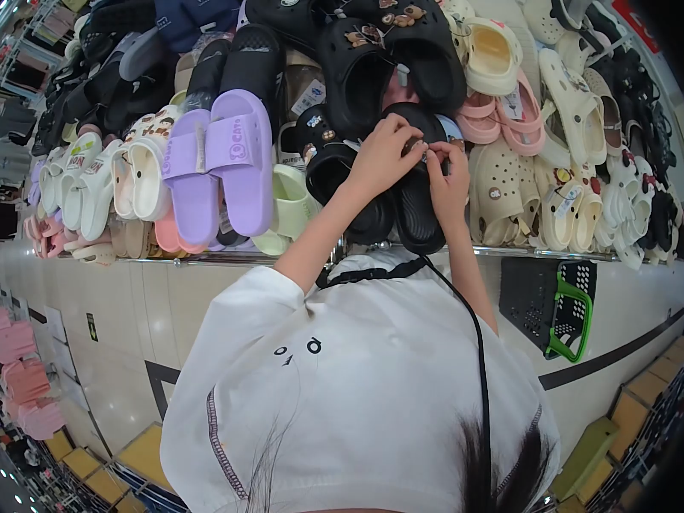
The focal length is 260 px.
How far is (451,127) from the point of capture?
1.312 ft

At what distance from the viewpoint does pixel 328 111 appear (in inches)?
14.70

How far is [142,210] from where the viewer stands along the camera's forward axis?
0.419 meters

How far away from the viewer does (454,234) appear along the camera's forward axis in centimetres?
35.2

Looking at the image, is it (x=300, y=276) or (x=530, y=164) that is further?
(x=530, y=164)

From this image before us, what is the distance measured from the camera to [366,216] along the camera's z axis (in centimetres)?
38.6

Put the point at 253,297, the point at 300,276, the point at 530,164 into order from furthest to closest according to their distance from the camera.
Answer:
the point at 530,164, the point at 300,276, the point at 253,297

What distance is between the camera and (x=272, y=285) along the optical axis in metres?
0.317

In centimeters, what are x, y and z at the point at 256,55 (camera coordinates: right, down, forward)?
(-13.9, -35.9, 34.6)

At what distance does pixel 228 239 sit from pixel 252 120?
330mm

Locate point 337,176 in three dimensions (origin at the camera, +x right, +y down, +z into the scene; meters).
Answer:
(-0.006, -0.123, 0.392)

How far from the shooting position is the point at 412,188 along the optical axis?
15.89 inches

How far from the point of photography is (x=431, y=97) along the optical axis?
14.08 inches

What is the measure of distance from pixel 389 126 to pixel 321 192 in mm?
150

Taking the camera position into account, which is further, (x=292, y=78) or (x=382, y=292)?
(x=292, y=78)

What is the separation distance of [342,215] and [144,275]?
68.61 inches

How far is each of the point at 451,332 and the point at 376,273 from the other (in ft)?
0.572

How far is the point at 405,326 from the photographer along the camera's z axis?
0.277 metres

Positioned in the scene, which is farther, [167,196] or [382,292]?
[167,196]

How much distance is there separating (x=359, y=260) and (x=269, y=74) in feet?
1.205

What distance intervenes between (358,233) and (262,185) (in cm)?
17.3

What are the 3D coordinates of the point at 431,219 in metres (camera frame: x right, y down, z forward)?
(0.146, -0.058, 0.406)

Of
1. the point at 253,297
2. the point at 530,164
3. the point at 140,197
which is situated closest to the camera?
the point at 253,297
